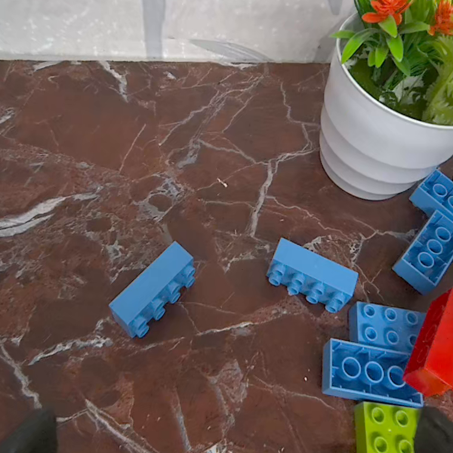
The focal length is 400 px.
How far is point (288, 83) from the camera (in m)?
0.449
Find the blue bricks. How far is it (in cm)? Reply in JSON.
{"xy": [154, 290], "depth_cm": 28.1}
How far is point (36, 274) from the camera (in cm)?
31.0
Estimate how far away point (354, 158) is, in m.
0.330
